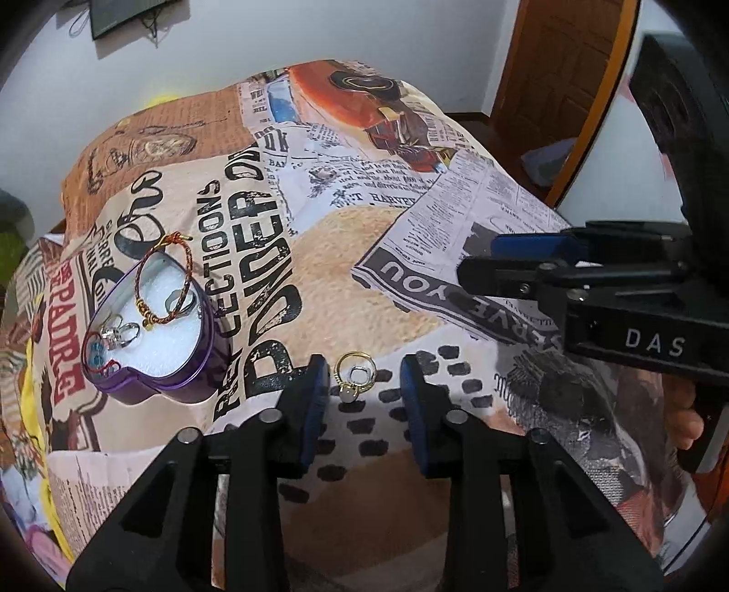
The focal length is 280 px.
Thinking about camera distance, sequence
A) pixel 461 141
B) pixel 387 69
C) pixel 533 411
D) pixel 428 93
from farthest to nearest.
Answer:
pixel 428 93 → pixel 387 69 → pixel 461 141 → pixel 533 411

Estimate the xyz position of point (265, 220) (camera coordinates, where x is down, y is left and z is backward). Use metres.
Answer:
(-0.061, 0.082, -0.216)

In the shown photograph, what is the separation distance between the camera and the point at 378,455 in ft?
0.32

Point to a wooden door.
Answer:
(556, 59)

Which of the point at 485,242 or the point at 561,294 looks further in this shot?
the point at 485,242

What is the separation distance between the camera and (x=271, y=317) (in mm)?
140

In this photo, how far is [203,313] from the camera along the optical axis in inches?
5.08

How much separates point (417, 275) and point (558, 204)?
1248mm

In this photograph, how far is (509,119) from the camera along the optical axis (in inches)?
59.57

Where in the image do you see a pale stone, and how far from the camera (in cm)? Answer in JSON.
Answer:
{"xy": [348, 394], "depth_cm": 11.5}

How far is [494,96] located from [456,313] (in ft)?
7.18

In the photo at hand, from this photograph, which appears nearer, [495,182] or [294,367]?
[294,367]

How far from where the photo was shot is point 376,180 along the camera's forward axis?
0.760 ft

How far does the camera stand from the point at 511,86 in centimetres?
133.0

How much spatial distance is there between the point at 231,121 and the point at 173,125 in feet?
0.42

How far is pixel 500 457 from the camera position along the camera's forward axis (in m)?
0.06

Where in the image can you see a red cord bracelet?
[166, 283]

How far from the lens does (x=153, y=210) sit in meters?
0.19

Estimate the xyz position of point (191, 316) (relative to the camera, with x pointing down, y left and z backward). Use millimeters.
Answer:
(13, 96, -133)

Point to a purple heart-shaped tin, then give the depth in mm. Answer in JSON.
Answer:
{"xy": [151, 328], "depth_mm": 130}

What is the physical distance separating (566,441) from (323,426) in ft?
0.36
